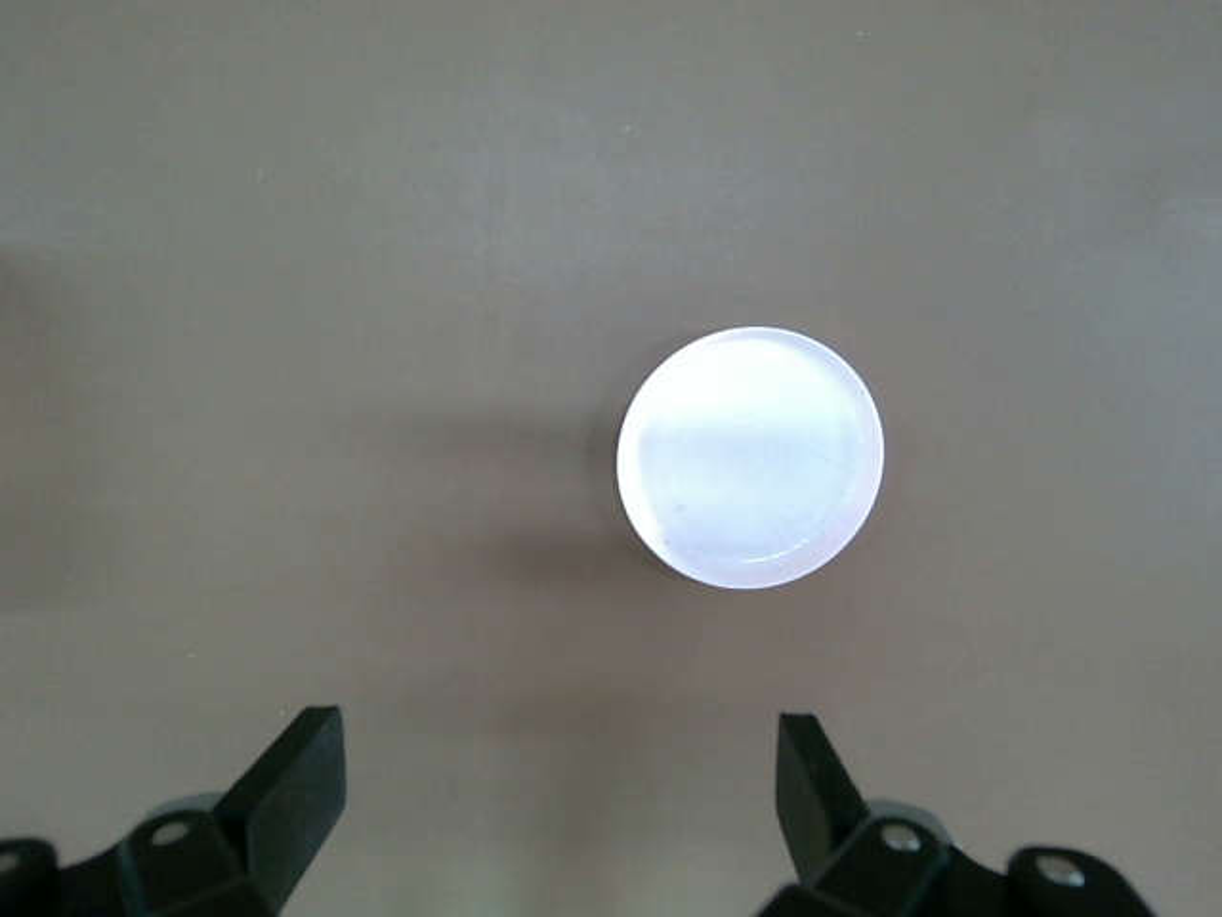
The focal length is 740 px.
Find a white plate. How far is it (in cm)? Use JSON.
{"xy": [749, 461], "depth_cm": 52.1}
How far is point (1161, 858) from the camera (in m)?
0.601
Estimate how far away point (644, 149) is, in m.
0.480
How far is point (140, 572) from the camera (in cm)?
52.7
